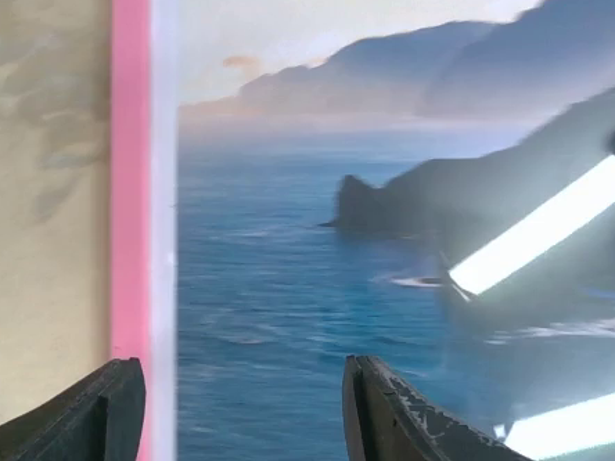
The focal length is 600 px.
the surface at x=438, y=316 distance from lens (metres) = 0.304
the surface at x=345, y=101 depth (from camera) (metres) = 0.325
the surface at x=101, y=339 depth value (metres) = 0.325
